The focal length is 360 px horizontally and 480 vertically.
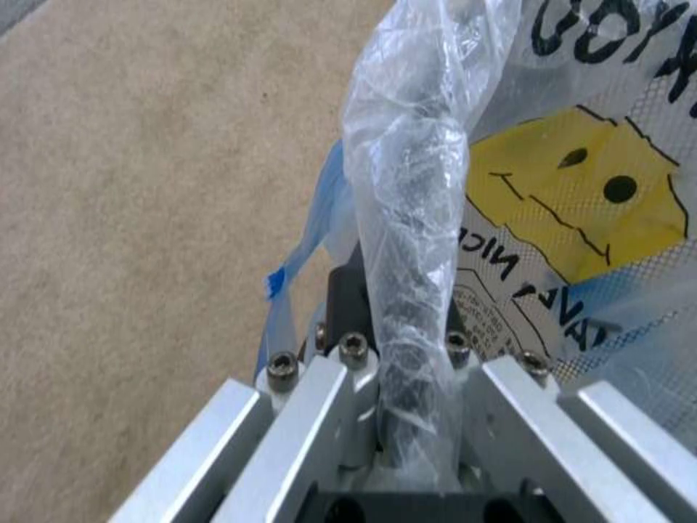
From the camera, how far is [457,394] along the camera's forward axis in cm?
9.4

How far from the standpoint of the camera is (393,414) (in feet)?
0.32

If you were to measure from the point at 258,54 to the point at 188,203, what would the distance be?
9.69 inches

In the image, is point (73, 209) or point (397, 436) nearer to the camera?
point (397, 436)

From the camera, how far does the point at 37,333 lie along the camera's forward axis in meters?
0.39

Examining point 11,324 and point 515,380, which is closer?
point 515,380

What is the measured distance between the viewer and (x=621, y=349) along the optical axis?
213mm

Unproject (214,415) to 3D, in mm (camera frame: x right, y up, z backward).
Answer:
(-30, -25, -77)

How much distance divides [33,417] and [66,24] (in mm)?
474

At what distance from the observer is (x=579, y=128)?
0.17 metres

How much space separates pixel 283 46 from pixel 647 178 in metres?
0.57

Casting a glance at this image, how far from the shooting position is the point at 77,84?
0.52 meters

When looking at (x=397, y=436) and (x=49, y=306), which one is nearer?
(x=397, y=436)

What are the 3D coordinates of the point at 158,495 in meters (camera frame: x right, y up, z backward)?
(-0.034, -0.031, -0.062)

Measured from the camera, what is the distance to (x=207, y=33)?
601 millimetres

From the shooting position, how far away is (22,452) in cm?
34.3

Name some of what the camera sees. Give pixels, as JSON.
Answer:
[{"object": "crinkled liner", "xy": [406, 219]}]

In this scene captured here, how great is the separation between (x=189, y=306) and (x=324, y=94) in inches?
13.15
